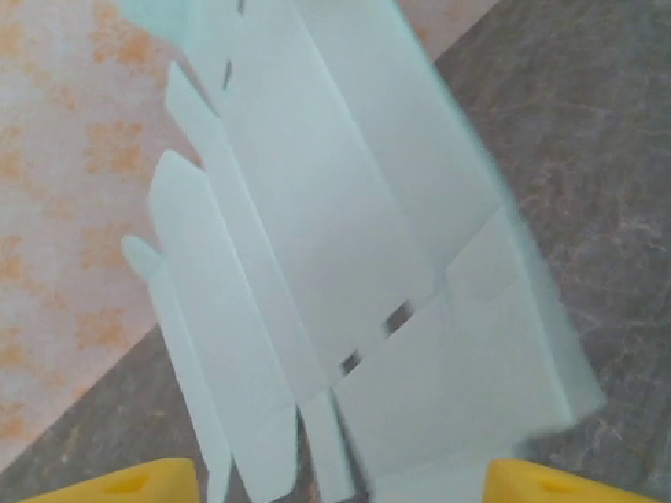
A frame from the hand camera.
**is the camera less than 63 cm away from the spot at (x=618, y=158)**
Yes

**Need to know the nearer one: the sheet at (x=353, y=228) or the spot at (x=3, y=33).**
The sheet at (x=353, y=228)

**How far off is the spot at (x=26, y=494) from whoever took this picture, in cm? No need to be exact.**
51 cm

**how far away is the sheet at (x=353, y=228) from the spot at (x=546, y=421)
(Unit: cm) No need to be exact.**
9 cm

